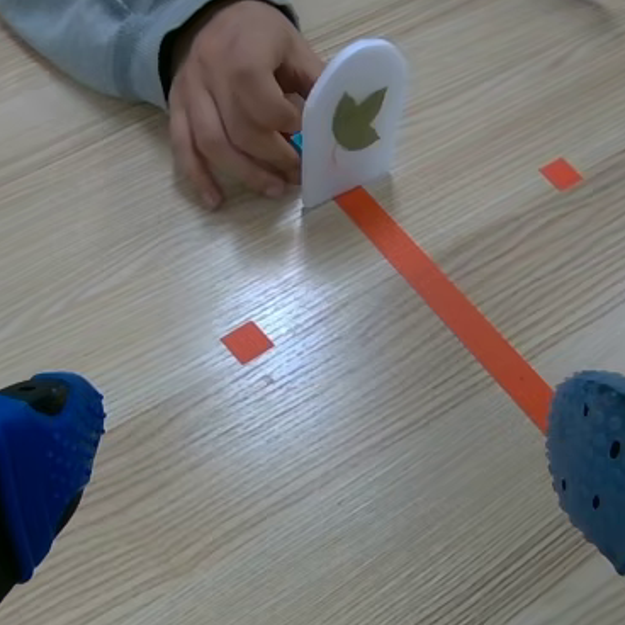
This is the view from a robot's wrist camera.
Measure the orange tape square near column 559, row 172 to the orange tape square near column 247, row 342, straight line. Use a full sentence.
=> In the real scene, the orange tape square near column 559, row 172 and the orange tape square near column 247, row 342 are separated by 215 mm, point to point.
